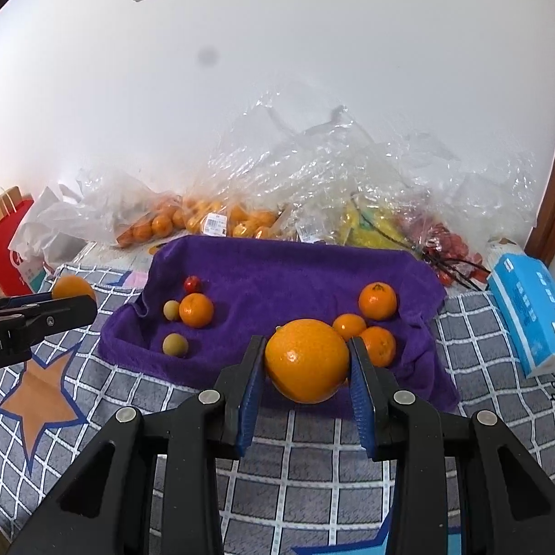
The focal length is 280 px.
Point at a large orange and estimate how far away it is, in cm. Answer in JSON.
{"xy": [307, 356], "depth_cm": 9.9}
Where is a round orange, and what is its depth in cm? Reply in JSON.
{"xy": [378, 301], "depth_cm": 30.0}
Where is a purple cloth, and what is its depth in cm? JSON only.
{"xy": [259, 284], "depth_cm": 36.4}
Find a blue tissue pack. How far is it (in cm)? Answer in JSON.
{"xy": [530, 278], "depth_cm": 26.8}
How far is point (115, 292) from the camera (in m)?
0.352
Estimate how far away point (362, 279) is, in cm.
36.6
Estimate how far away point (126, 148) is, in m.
0.453
